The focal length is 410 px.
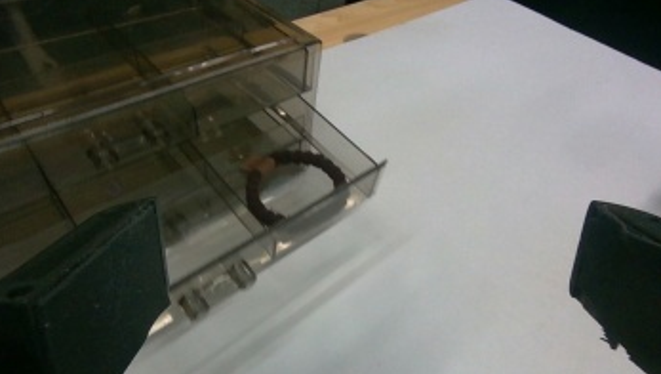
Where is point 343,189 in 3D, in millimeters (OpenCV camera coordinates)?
(7, 2, 220)

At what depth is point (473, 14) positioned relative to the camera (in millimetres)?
542

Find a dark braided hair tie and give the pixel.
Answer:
(294, 186)

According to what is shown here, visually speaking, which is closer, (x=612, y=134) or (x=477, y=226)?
(x=477, y=226)

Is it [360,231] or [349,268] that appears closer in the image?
[349,268]

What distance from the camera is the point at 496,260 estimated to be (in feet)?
0.914

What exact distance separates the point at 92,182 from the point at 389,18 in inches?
17.84

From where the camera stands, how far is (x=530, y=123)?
0.393m

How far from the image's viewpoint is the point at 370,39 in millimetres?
466

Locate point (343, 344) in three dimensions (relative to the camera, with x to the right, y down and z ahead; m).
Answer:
(0.007, 0.087, 0.227)

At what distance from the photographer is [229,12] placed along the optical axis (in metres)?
0.275

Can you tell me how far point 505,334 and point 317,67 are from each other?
0.194m

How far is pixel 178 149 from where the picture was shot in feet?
0.713

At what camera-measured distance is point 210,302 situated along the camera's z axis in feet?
0.623

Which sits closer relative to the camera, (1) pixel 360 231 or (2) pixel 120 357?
(2) pixel 120 357

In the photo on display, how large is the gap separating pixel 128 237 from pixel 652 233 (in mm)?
91

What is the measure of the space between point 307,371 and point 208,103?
148mm

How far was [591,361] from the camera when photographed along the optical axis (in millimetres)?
237
